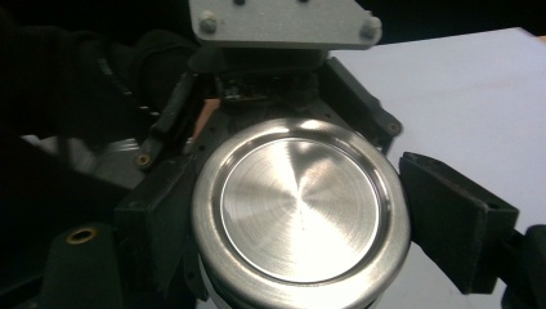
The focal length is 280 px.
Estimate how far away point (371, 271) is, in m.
0.07
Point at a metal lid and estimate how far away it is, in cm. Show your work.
Location: (301, 224)
Endpoints: (193, 213), (406, 213)
Apparent size = 406 - 193 = 213 px
True size ~ 6.1 cm
Depth = focal length * true size / apparent size = 280 * 6.1 / 213 = 8.0 cm
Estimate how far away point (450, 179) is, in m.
0.08
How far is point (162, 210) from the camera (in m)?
0.07
